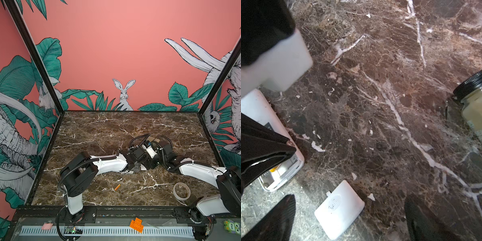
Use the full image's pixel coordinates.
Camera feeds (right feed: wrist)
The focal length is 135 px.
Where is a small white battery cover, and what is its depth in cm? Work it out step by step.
Location: (339, 210)
Edge pixels: (320, 225), (357, 194)
Apparent span = √((357 − 320)² + (225 − 194)²) = 48 px
True span ≈ 5.0 cm
Distance = focal length × true span ÷ apparent span = 135 × 5.0 ÷ 48 = 14.1 cm
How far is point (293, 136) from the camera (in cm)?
18.5
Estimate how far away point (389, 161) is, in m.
0.160
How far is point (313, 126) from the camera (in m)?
0.185
